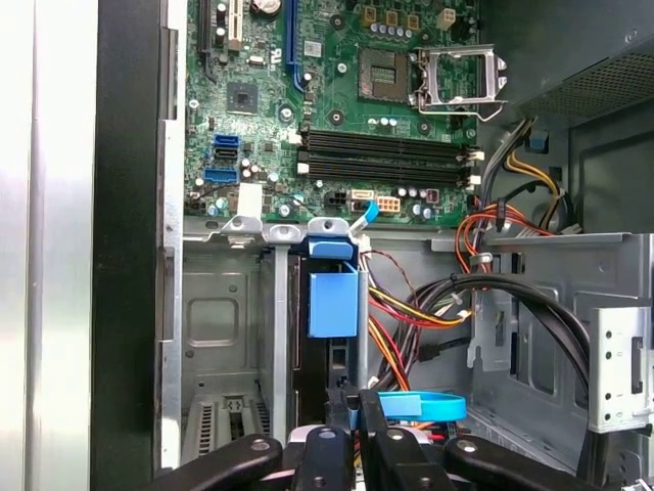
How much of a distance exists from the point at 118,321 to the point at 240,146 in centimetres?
19.1

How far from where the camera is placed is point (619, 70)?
0.253 meters

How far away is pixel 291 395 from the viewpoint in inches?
6.57

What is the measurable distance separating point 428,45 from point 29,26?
29.5 centimetres

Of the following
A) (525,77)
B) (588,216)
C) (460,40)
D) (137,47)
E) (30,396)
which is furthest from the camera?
(588,216)

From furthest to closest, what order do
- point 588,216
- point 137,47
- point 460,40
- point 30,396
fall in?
point 588,216 → point 460,40 → point 30,396 → point 137,47

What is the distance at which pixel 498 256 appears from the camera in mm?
356

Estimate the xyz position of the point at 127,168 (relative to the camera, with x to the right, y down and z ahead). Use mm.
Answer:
(-65, -27, 131)

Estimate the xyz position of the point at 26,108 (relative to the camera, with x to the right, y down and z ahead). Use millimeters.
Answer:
(-207, -98, 275)

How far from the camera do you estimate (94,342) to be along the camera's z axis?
0.423 feet

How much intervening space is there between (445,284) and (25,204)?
0.986ft

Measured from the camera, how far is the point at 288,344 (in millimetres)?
167

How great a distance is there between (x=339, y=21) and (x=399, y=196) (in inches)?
5.69

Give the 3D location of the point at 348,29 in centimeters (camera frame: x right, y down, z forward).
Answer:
(1.7, -17.5, 31.6)

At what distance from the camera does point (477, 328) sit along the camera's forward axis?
296 mm

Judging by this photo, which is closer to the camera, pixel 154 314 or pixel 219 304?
pixel 154 314

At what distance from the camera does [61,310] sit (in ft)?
0.922

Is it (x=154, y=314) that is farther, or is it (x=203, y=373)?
(x=203, y=373)

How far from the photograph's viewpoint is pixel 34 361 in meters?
0.277

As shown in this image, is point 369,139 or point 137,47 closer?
point 137,47

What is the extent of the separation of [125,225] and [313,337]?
82 mm

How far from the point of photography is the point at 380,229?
33.3 centimetres

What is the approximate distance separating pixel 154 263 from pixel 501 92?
0.308m
